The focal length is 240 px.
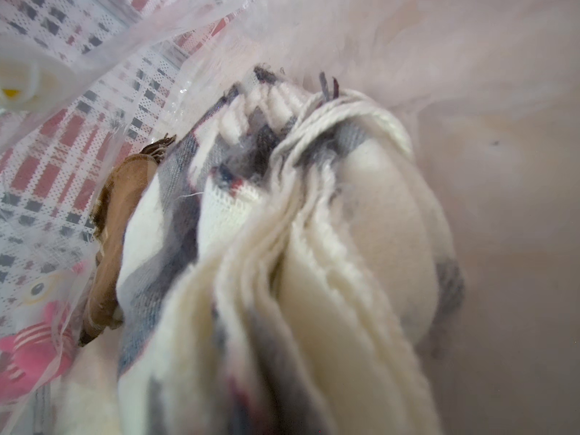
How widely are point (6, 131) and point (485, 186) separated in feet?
2.472

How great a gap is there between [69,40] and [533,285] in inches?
32.36

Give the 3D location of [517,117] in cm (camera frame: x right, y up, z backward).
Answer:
(10.2, 4.2, -11.2)

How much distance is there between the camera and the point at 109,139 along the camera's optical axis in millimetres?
577

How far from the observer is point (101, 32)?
556 mm

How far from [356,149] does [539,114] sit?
0.286 feet

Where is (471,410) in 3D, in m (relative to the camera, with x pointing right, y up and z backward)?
(0.066, -0.066, -0.092)

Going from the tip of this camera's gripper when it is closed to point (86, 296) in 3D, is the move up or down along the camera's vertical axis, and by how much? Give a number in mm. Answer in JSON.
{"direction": "down", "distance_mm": 87}

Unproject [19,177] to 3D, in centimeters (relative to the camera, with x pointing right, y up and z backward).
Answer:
(-55.4, 7.6, -47.5)

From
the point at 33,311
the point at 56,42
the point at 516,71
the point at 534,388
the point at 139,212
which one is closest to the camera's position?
the point at 534,388

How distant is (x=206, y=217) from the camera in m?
0.092

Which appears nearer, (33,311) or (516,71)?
(516,71)

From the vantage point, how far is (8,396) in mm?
347

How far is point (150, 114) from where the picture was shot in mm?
633

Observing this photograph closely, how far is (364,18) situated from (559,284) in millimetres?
218

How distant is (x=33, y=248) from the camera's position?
495 millimetres

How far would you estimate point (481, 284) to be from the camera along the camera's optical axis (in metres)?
0.102

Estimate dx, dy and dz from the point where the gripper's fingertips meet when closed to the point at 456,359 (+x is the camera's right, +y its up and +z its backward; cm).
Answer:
(6.9, -0.3, -0.4)

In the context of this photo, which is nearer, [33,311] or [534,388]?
[534,388]

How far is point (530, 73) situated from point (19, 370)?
62.3 cm

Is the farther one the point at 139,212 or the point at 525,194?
the point at 139,212

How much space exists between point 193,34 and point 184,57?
0.096 metres

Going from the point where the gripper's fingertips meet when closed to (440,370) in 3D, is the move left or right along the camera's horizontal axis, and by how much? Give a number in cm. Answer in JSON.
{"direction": "right", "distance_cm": 6.3}

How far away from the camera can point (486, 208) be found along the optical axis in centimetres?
10.8

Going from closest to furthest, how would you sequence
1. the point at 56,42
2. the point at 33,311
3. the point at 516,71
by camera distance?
1. the point at 516,71
2. the point at 33,311
3. the point at 56,42

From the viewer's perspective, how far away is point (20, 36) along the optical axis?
467mm

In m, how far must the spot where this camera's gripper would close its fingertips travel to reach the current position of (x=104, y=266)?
0.295
